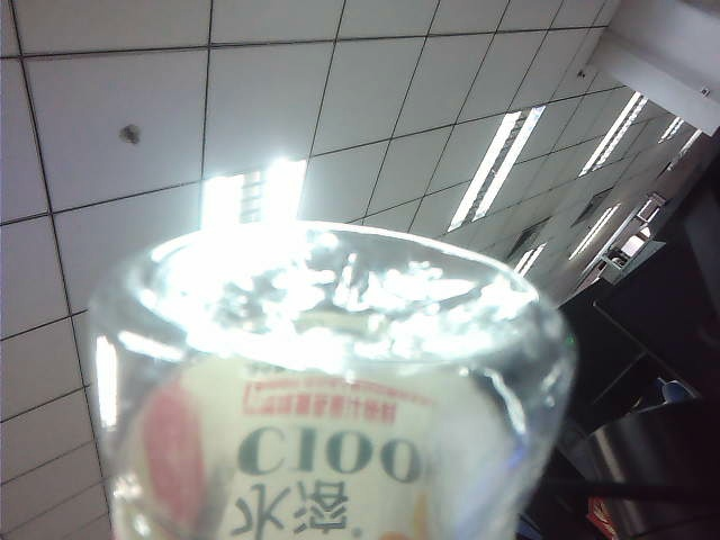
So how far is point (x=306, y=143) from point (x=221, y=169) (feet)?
Around 1.2 feet
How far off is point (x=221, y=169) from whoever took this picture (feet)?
Around 6.2 feet
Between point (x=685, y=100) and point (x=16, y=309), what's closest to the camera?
Point (x=16, y=309)
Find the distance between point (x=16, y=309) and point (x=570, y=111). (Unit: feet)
Around 10.7 feet
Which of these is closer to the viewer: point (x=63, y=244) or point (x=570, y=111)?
Point (x=63, y=244)
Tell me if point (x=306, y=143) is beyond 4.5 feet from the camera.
Yes
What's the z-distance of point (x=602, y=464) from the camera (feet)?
Around 0.7 feet
